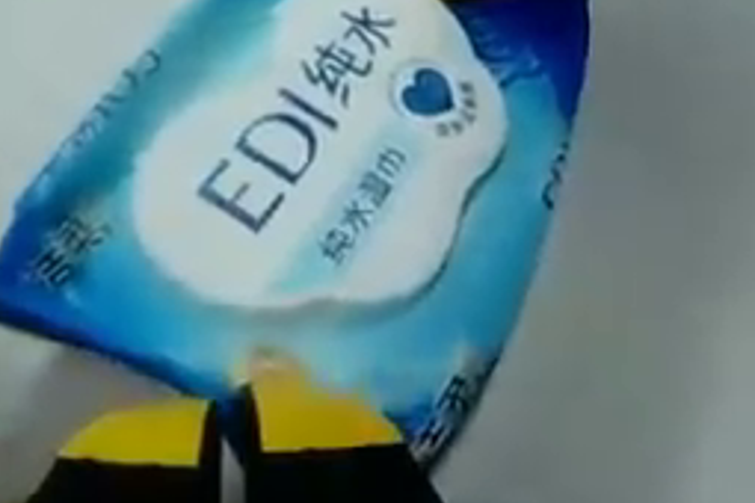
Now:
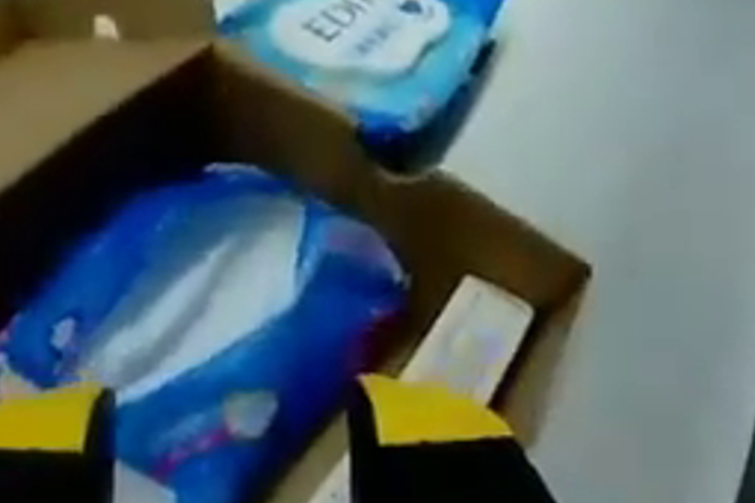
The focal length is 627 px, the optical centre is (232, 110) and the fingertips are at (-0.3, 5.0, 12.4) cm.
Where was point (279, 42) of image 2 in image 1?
[154, 246]
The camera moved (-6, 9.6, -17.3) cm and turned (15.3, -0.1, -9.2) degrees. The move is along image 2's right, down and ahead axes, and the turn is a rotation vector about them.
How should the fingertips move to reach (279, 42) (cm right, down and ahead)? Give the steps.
Same point in image 1: (154, 246)
Lens distortion: small
Corrected for the turn = (154, 246) rotated by (-15.3, 0.1, 9.2) degrees = (110, 420)
Shift in y = 420 - 42 = 378 px
Pixels from centre = 420 - 110 = 310 px
Depth = (focal length · move down - pixels from centre · move ahead) / shift = (627 · 9.6 - 310 · (-17.3)) / 378 = (6019.2 - (-5363)) / 378 = 11382.2 / 378 = 30.1 cm
Right of the camera = (x - centre x) · depth / focal length = (279 - 232) · 30.1 / 627 = 2.3 cm
Down from the camera = (y - centre y) · depth / focal length = (42 - 110) · 30.1 / 627 = -3.3 cm
Offset = (right, down, depth) - fingertips = (2.3, -3.3, 30.1) - (-0.3, 5.0, 12.4) = (2.6, -8.3, 17.7) cm
If I closed now, would that point be between the fingertips? no
